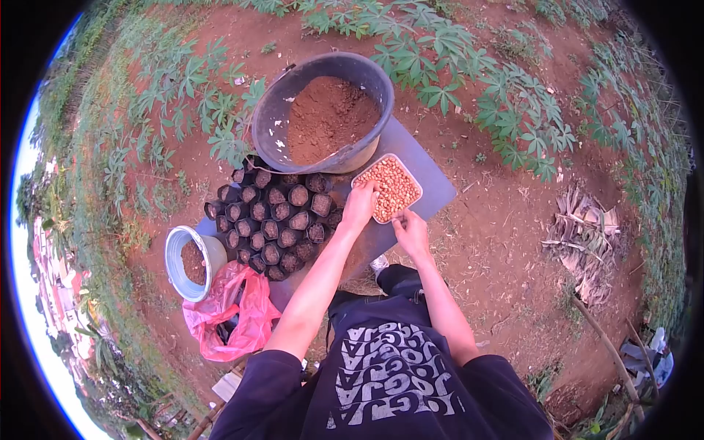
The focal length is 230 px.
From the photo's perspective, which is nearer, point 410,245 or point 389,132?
point 410,245

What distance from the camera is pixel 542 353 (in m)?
1.34

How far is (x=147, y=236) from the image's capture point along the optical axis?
5.263 feet

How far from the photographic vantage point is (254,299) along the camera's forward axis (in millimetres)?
661

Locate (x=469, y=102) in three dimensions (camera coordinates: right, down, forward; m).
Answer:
(0.772, -0.853, 1.242)

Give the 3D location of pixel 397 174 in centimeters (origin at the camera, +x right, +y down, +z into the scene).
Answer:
(11.0, -13.9, 59.8)

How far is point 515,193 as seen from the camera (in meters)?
1.27

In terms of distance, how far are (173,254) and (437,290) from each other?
860mm

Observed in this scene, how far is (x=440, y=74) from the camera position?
1.23m

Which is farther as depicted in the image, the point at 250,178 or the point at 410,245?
the point at 250,178

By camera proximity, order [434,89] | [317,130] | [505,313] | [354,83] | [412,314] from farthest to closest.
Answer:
[505,313] > [434,89] > [317,130] > [354,83] > [412,314]

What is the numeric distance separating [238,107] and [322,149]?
1.42 metres

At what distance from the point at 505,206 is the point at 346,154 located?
134.9cm

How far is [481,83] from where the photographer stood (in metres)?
1.20

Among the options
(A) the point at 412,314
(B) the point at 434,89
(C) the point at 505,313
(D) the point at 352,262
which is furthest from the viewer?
(C) the point at 505,313

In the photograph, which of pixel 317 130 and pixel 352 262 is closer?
pixel 317 130

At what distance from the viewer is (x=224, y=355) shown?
2.017 feet

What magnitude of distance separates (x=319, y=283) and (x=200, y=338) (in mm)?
652

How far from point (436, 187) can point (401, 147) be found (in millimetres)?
154

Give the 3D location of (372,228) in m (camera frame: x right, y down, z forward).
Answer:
(0.044, 0.008, 0.639)

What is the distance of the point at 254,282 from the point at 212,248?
18.8 centimetres

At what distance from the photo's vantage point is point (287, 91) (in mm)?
484

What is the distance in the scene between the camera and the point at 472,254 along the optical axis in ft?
4.40
